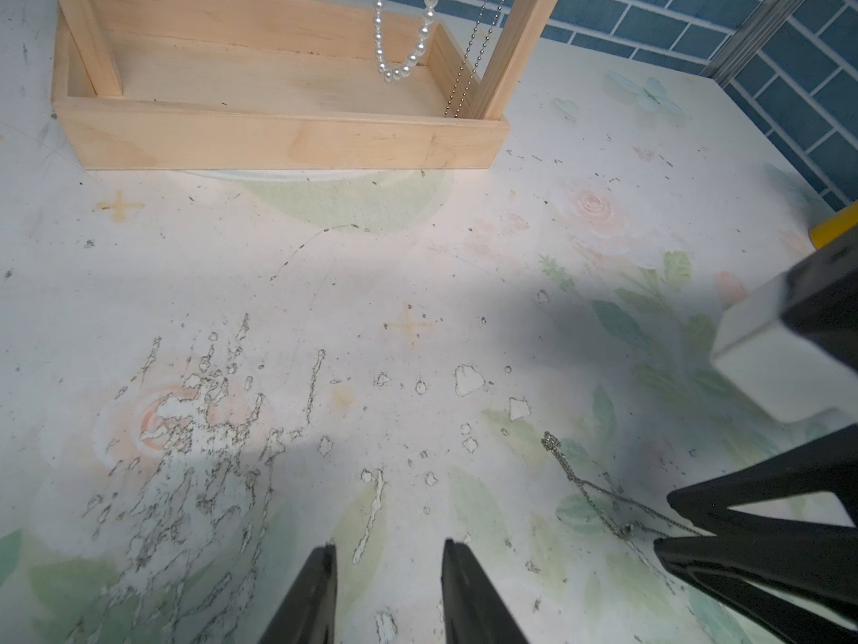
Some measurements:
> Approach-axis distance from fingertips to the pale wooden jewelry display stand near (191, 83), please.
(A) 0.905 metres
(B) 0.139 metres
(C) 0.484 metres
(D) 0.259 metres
D
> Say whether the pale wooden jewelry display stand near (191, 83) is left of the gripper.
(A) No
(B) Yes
B
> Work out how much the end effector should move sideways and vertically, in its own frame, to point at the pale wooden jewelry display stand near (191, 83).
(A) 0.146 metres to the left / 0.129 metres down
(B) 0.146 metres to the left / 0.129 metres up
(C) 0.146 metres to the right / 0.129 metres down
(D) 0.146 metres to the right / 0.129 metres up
B
